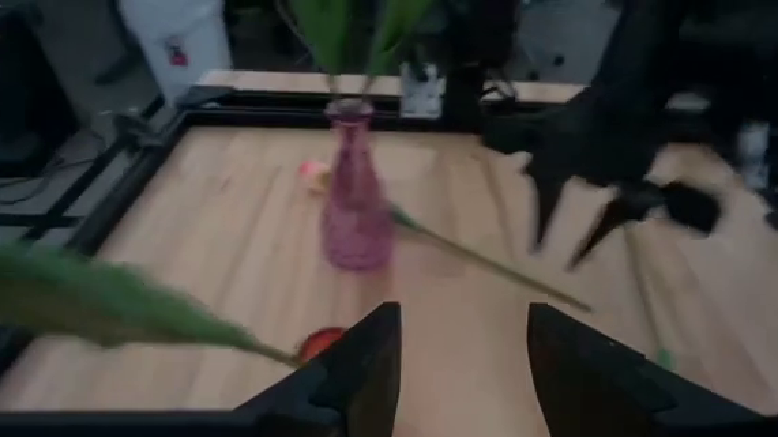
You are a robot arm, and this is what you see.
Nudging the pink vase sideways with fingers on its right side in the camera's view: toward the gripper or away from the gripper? away from the gripper
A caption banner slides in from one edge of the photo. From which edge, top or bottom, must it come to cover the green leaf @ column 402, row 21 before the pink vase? top
